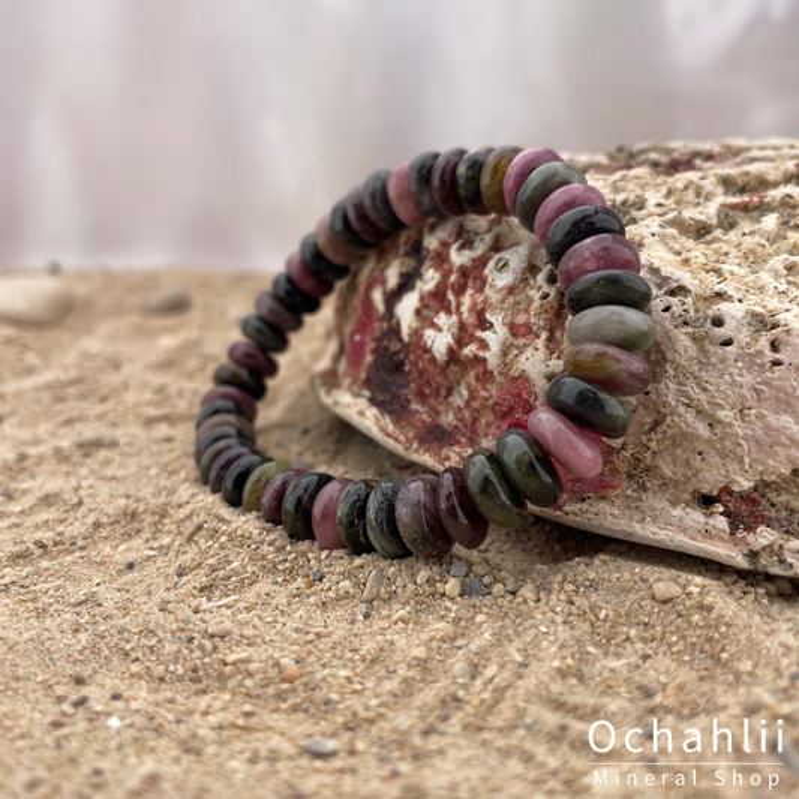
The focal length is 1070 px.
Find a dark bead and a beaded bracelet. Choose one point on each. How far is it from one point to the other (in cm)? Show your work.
Dark bead: at (589, 406), depth ~ 11.8 cm
Beaded bracelet: at (514, 453), depth ~ 11.9 cm
Difference in the image plane ~ 1.0 cm
Depth difference = 11.9 - 11.8 = 0.1 cm
Distance = sqrt(difference in the image plane**2 + depth difference**2) = sqrt(1.0**2 + 0.1**2) = 1.0 cm
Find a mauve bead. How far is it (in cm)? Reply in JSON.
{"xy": [607, 368], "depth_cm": 11.8}
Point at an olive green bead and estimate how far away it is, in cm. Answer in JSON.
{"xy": [529, 468], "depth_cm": 11.9}
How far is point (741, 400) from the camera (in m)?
0.119
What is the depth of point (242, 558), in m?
0.130
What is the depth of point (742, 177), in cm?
14.1
